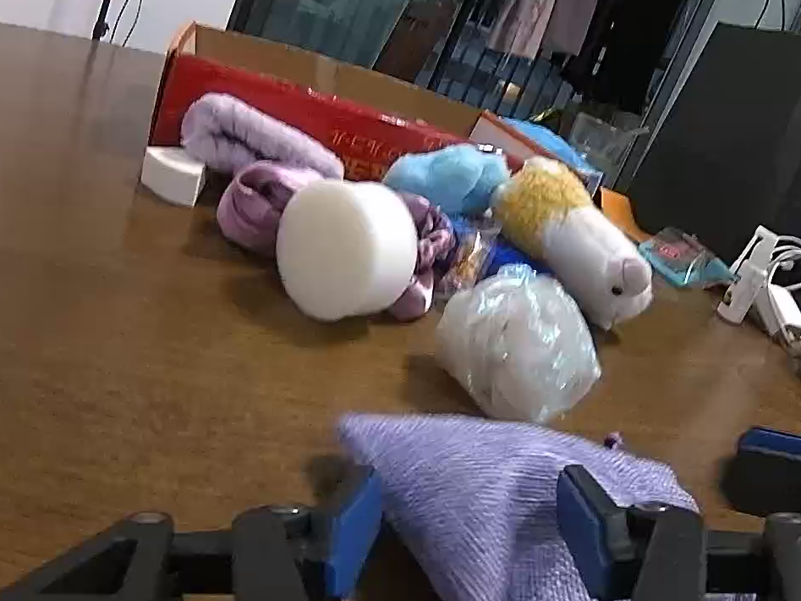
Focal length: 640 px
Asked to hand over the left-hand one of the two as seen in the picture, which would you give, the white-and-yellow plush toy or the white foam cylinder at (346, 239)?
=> The white foam cylinder
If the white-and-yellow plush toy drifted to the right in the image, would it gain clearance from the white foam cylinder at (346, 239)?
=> Yes
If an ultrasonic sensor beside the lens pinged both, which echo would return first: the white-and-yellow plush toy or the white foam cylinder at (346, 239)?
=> The white foam cylinder
